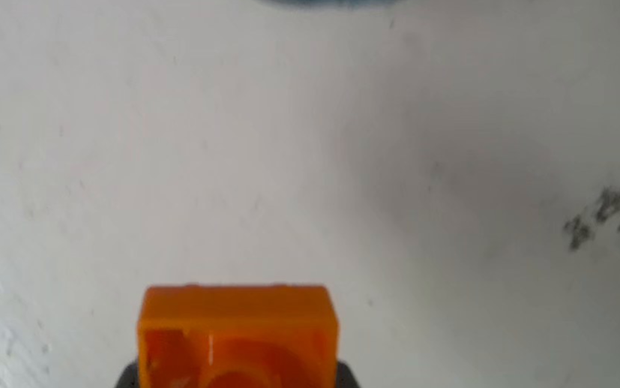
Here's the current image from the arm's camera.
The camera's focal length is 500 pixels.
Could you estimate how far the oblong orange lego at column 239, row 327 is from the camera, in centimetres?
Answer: 8.4 centimetres or so.
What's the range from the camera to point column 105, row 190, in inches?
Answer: Around 7.2 inches.
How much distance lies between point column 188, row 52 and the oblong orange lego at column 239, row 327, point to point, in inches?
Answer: Best guess: 4.9 inches.
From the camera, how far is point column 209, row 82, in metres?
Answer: Somewhere near 0.186 metres.
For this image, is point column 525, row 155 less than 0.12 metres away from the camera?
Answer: no
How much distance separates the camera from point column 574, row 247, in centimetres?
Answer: Roughly 22.8 centimetres from the viewpoint.
